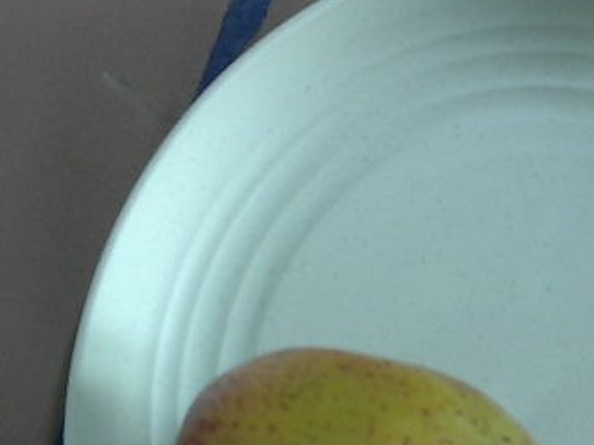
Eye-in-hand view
The camera is separated from the surface at (451, 282) by 8.2 inches.
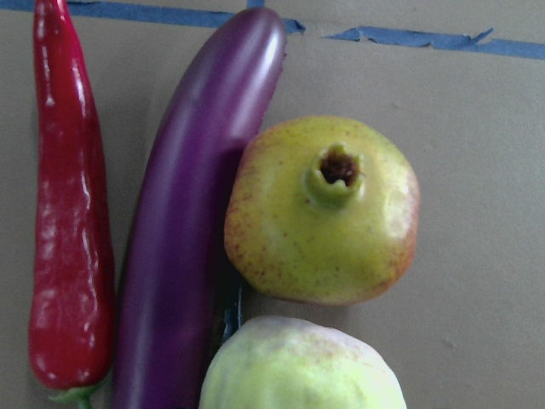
The camera is separated from the surface at (127, 305) by 6.3 inches.
